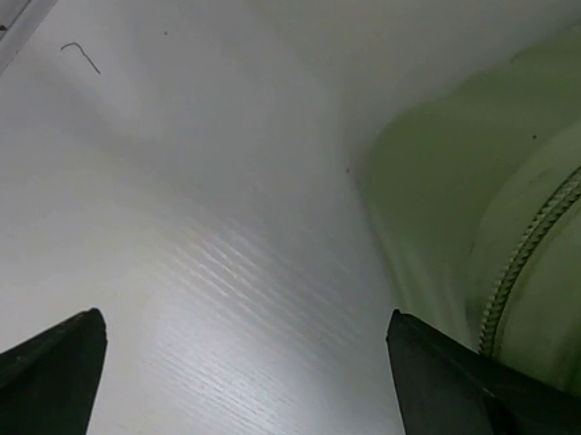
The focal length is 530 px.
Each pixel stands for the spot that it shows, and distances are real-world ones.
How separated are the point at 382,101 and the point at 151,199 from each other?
0.346 feet

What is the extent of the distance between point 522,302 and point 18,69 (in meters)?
0.183

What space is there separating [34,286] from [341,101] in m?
0.150

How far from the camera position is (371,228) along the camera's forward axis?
245mm

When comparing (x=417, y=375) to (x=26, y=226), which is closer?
(x=417, y=375)

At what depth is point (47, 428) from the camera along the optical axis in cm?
10.6

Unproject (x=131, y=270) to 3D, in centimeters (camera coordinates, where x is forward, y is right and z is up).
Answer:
(22.3, -6.8, -2.3)

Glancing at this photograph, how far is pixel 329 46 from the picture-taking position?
0.217 m

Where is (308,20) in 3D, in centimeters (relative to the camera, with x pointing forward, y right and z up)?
(21.2, 0.7, 7.7)

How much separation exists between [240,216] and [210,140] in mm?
34

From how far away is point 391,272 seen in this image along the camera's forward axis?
25.0 cm

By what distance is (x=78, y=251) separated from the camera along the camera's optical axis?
8.46 inches

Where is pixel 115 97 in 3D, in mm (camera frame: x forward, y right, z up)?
(202, -67, 46)

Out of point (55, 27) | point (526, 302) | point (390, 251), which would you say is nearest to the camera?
point (526, 302)

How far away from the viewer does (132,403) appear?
9.47 inches

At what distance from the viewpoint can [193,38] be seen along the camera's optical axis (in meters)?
0.204

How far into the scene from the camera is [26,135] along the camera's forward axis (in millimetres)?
198

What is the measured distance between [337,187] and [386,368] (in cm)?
10.2

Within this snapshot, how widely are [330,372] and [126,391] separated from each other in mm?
100

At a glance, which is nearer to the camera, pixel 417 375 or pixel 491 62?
pixel 417 375

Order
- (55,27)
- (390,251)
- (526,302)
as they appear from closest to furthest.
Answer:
(526,302) → (55,27) → (390,251)

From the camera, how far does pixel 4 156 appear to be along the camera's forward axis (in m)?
0.198

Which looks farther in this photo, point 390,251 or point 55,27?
point 390,251
